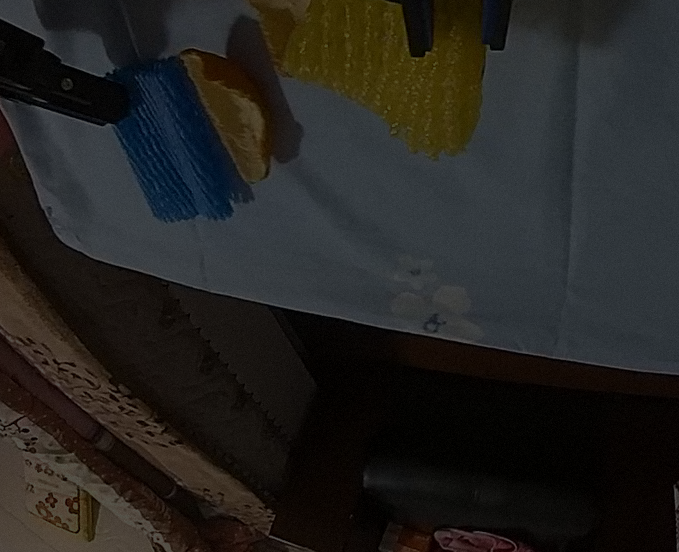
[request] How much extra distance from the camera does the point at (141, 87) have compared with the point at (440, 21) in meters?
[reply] Taking the point at (440, 21) as the reference, the point at (141, 87) is farther away by 0.125 m.
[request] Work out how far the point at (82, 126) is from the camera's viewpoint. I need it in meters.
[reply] The depth of the point at (82, 126) is 0.300 m.
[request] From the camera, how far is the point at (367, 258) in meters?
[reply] The distance from the camera to the point at (367, 258) is 0.278 m.
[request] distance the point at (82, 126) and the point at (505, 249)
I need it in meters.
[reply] Going straight from the point at (82, 126) to the point at (505, 249) covers 0.249 m.
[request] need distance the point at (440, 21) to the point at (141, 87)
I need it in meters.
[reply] distance from the point at (440, 21) to the point at (141, 87) is roughly 0.173 m
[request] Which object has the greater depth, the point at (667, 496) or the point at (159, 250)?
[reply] Between the point at (667, 496) and the point at (159, 250), the greater distance from the camera belongs to the point at (667, 496).
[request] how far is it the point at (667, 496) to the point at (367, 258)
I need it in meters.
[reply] The point at (367, 258) lies at a distance from the point at (667, 496) of about 1.104 m.
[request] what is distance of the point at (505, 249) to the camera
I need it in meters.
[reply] The distance between the lens and the point at (505, 249) is 0.236 m.
